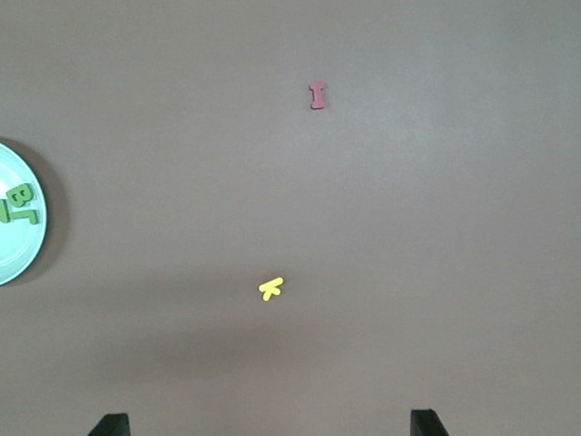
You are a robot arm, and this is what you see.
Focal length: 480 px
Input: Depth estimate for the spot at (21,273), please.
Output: I'd estimate 0.582 metres.
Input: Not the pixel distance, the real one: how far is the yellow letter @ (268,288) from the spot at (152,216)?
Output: It's about 0.163 metres.
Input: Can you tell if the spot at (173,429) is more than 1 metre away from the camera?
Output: no
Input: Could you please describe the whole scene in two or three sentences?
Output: A plain grey-brown surface is seen from above, with a yellow letter K near the middle and a pinkish-red character shaped like an I or a 1 higher up. At the left edge, part of a round, pale turquoise plate or lid is visible with green letters on it. Two dark gripper tips show at the bottom edge.
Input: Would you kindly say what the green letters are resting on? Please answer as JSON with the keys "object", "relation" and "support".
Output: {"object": "green letters", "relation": "on", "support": "round pale turquoise plate or lid"}
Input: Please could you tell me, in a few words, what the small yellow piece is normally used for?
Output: Learning letters and spelling words.
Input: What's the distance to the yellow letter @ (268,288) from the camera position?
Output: Depth: 0.579 metres.
